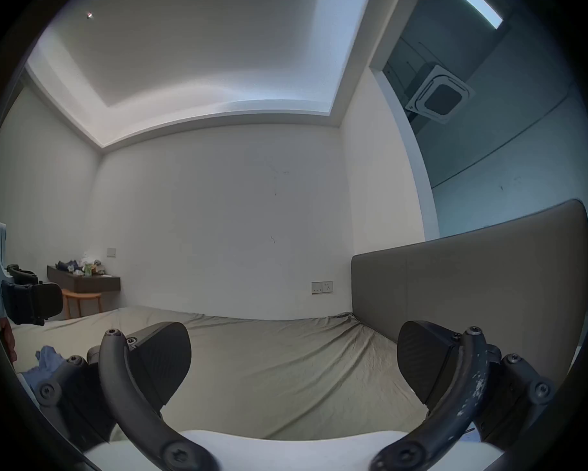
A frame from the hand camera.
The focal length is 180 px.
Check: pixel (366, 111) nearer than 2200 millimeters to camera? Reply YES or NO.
YES

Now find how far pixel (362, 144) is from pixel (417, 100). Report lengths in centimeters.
about 220.2 centimeters

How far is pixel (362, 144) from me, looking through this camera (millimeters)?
about 1251 millimeters

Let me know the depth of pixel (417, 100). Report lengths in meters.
about 1.971 meters

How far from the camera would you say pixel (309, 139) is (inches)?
about 65.9 inches

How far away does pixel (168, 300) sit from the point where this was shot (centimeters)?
about 130.1 centimeters

